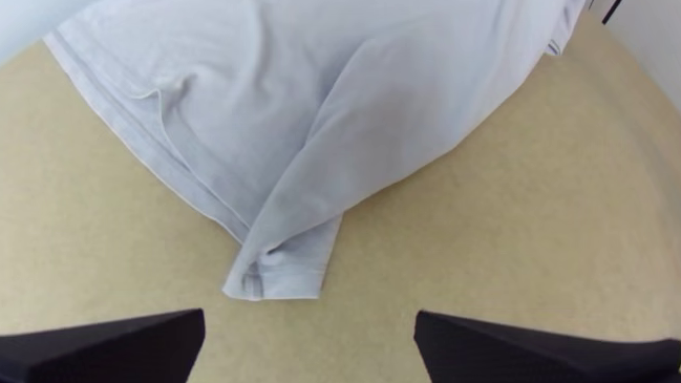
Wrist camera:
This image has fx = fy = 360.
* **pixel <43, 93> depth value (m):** 0.231
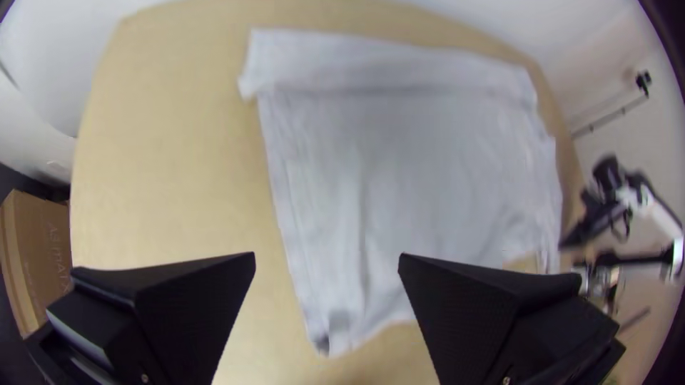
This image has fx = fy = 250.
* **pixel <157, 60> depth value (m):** 0.243
